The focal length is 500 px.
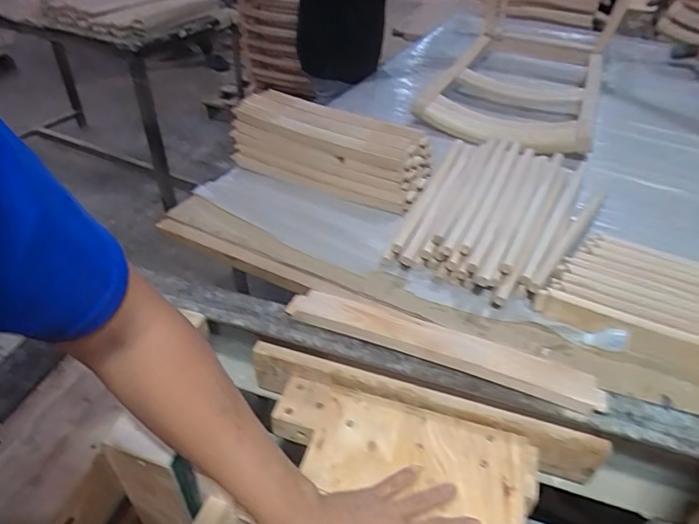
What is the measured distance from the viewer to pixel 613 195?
1.027m

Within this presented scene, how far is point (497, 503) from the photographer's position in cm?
52.0

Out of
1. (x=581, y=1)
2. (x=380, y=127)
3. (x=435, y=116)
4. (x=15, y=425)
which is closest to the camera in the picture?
(x=15, y=425)

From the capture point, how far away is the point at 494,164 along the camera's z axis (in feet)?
3.566

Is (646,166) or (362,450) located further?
(646,166)

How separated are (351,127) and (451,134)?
30.8cm

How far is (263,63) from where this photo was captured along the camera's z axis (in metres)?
2.746

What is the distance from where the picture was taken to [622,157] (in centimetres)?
114.9

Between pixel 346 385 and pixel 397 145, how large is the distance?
49.4cm

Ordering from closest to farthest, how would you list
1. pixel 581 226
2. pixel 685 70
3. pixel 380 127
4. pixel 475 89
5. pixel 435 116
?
1. pixel 581 226
2. pixel 380 127
3. pixel 435 116
4. pixel 475 89
5. pixel 685 70

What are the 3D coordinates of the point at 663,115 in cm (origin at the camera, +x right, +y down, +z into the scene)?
(84.9, -39.6, 134.4)

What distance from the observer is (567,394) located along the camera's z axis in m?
0.566

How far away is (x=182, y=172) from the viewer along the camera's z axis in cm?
266.4

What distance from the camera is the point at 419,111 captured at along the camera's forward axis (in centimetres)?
121.7

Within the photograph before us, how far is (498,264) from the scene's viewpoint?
0.772m

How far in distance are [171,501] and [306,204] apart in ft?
1.907

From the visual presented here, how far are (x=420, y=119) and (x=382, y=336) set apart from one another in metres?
0.767

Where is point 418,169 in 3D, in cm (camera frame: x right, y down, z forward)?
(13.5, -18.1, 97.1)

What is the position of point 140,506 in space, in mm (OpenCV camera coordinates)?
(-245, 286, 581)

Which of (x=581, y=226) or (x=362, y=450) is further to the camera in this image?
(x=581, y=226)

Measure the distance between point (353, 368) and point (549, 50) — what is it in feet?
4.493

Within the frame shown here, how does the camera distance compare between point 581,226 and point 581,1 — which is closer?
point 581,226

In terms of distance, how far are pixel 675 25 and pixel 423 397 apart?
1810 mm
